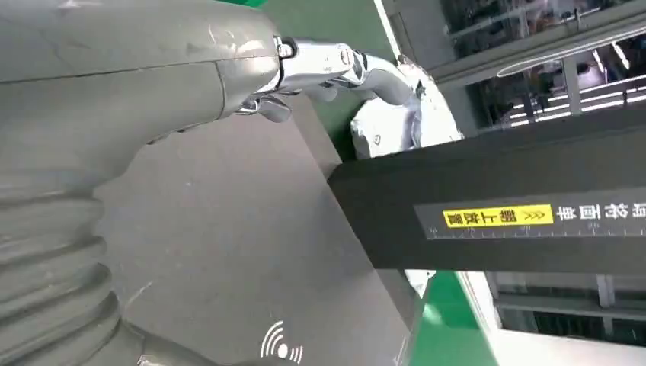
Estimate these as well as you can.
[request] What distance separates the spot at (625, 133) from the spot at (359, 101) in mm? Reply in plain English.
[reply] The 3D distance between the spot at (625, 133) and the spot at (359, 101) comes to 371 millimeters.
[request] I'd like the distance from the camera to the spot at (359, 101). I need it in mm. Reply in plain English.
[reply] From where the picture was taken, the spot at (359, 101) is about 560 millimeters away.
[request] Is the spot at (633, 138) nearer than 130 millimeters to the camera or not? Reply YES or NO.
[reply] NO
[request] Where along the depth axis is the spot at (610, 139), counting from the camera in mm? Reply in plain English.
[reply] The estimated depth of the spot at (610, 139) from the camera is 247 millimeters.
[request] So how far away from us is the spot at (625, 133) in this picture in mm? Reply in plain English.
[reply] Looking through the camera, the spot at (625, 133) is about 242 millimeters away.
